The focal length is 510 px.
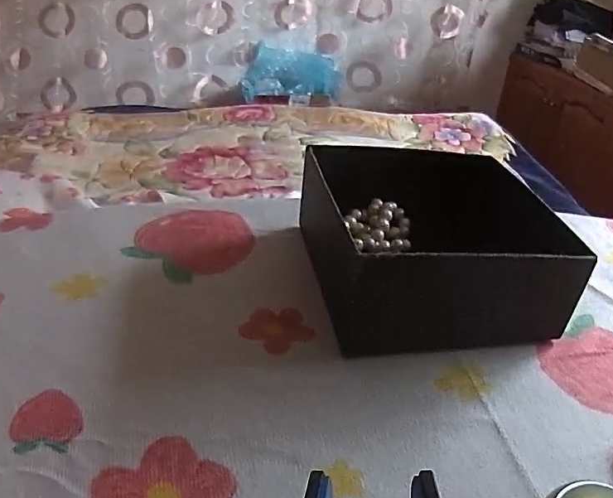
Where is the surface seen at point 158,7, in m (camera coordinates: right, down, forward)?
(-0.588, -0.960, 1.780)

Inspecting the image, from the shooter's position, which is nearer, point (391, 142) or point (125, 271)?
point (125, 271)

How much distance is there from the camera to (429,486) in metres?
0.100

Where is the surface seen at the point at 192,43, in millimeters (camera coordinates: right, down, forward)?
(-464, -833, 1894)

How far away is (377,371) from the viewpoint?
0.225 m

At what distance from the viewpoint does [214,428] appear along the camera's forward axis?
192 millimetres

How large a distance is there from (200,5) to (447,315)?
1.943 metres

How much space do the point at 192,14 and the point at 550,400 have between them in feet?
6.517

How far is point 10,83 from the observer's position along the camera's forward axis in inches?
69.76

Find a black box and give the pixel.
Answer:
(445, 249)

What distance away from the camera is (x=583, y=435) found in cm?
19.6

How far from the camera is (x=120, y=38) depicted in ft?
5.940

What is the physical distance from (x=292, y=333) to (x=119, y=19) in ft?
6.398

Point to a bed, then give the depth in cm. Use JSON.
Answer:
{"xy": [225, 153], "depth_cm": 117.5}

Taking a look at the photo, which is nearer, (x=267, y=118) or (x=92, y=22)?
(x=267, y=118)

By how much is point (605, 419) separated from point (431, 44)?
2079 millimetres

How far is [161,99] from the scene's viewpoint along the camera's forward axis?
1983mm

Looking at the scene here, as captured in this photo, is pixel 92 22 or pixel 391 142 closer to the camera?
pixel 391 142

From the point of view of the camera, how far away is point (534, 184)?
1197 mm
